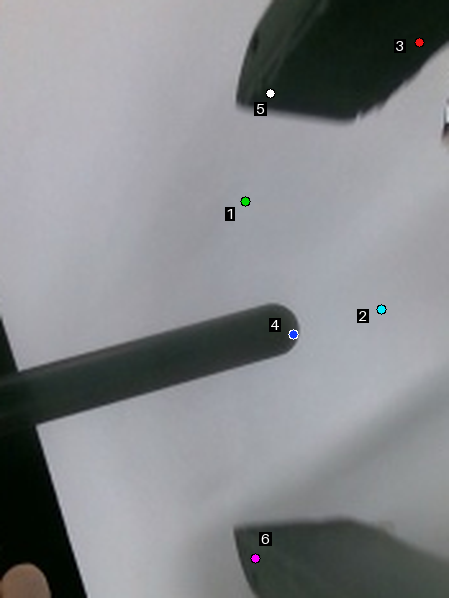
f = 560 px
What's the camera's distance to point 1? 25 cm
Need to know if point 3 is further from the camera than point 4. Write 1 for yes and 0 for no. 0
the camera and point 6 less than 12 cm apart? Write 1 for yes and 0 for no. 1
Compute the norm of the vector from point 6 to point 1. 18 cm
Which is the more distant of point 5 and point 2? Point 2
